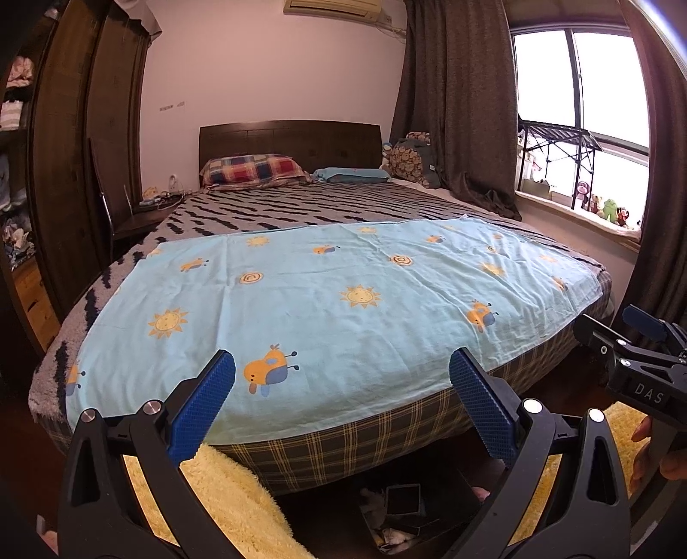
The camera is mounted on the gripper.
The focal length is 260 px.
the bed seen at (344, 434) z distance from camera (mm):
245
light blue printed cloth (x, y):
(335, 301)
